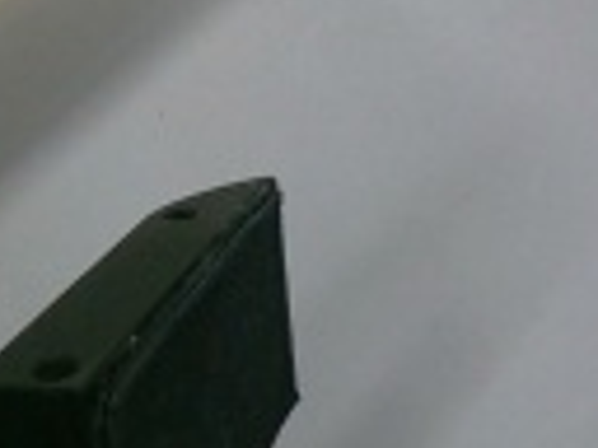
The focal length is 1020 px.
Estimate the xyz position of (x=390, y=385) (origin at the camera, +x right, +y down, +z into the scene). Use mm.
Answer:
(15, 26, 162)

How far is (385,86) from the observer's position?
0.187 meters

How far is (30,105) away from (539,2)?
0.096 m

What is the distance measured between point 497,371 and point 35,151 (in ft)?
0.263

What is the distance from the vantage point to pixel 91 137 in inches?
6.87

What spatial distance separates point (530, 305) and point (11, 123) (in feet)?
0.287

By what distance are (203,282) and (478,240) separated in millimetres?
99

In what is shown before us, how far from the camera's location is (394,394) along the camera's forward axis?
0.531 feet

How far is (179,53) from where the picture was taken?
7.24 inches

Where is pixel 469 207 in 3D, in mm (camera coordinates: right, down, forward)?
(30, -3, 178)

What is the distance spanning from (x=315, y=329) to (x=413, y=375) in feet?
0.056

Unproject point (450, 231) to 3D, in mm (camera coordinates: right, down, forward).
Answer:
(26, 1, 176)

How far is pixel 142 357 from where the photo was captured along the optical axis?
75 millimetres

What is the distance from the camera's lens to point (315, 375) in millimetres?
162

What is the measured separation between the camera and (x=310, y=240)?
0.172 m

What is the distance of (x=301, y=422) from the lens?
158 mm

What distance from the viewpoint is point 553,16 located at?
0.655 ft
